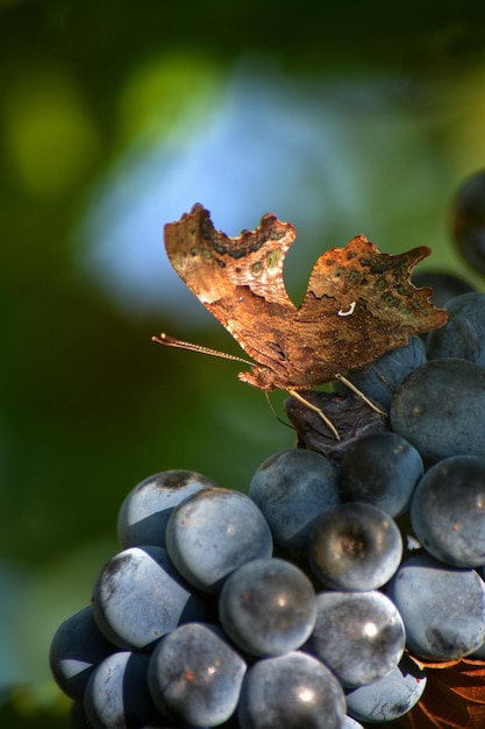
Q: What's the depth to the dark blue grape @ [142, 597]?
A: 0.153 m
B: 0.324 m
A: A
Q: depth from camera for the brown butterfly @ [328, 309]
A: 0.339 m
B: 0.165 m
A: B
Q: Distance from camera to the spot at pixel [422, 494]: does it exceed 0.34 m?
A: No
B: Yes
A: A
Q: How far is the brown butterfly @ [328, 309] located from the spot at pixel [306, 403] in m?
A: 0.013 m
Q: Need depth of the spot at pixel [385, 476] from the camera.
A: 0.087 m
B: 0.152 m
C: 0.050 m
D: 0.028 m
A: B
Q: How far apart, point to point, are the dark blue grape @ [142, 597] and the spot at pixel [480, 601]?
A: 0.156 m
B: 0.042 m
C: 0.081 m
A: B
